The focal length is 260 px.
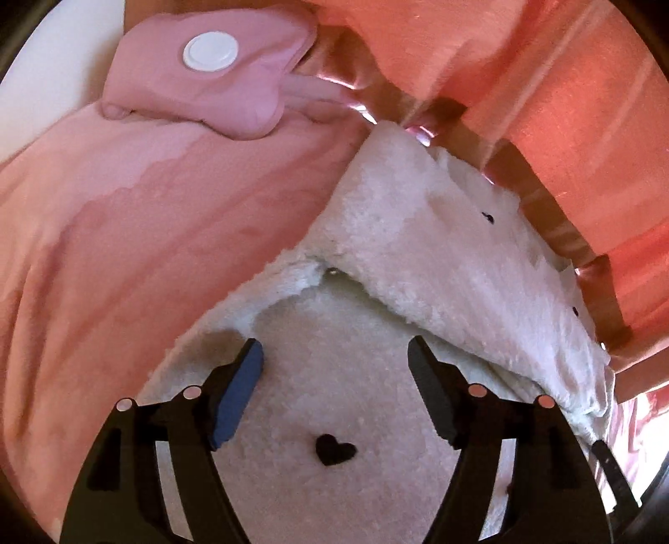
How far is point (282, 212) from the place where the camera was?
187mm

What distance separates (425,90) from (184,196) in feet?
0.796

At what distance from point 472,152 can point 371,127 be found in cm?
12.1

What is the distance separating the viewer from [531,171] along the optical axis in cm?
22.1

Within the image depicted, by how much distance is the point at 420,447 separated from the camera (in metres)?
0.120

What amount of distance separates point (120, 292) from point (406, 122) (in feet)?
1.010

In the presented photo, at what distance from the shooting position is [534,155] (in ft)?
0.660

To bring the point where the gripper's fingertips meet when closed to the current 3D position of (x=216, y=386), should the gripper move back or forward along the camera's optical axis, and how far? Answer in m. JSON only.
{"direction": "back", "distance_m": 0.053}

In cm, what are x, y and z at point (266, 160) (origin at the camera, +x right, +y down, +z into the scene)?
(-6.2, -10.7, 20.6)

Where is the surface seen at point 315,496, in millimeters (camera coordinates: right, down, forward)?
(-10, 108, 96)

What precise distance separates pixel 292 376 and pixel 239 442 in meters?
0.045

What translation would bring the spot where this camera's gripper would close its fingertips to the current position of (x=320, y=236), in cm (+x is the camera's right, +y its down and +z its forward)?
(-0.8, -6.0, 1.2)

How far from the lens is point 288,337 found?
0.135 m

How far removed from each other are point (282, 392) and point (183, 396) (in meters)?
0.057

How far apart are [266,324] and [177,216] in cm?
10.6

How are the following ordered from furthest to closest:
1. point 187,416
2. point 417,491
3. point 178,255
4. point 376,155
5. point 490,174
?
point 490,174 > point 376,155 > point 178,255 > point 417,491 > point 187,416

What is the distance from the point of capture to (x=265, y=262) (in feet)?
0.537

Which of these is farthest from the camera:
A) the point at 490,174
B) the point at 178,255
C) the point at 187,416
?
the point at 490,174

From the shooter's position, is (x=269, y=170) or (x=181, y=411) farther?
(x=269, y=170)

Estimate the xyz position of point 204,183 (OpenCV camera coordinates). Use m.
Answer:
(-0.105, -0.077, 0.176)

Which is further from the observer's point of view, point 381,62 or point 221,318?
point 381,62

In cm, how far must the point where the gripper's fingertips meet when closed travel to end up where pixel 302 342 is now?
1.9

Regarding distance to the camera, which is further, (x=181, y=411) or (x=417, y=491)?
(x=417, y=491)

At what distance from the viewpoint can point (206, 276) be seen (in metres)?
0.146

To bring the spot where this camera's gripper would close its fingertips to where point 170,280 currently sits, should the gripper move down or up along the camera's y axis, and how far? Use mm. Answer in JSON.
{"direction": "up", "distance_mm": 35}

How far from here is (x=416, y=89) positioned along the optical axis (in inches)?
7.70
